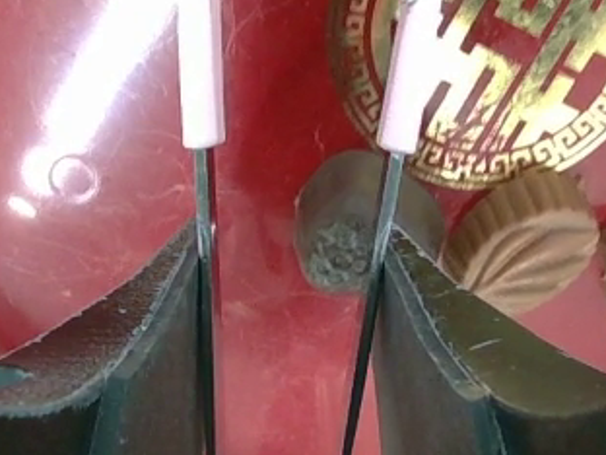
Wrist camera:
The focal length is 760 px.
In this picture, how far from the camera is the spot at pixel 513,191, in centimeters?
The range from the camera to the spot at pixel 513,191 is 16.5 cm.
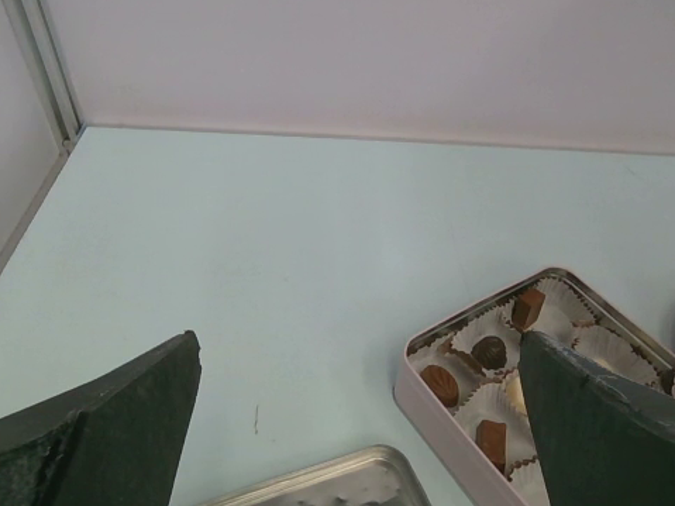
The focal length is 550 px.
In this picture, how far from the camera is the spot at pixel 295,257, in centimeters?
The range from the camera to the spot at pixel 295,257 is 53.7 cm.
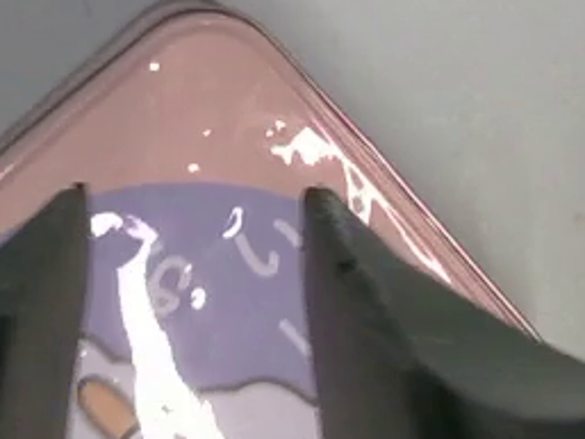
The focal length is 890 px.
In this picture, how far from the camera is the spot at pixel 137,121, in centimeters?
The range from the camera to the spot at pixel 137,121 is 19.7 cm.
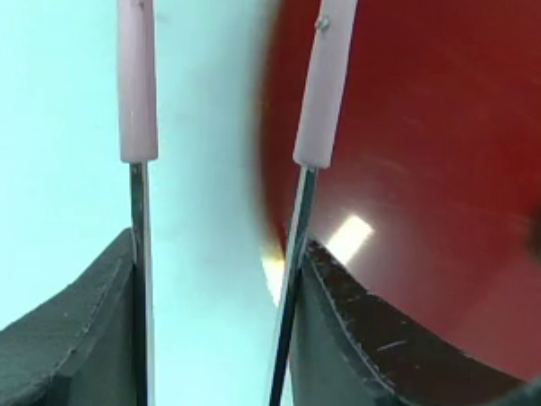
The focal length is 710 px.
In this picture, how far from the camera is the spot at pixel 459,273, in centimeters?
The range from the camera to the spot at pixel 459,273 is 27.4 cm.
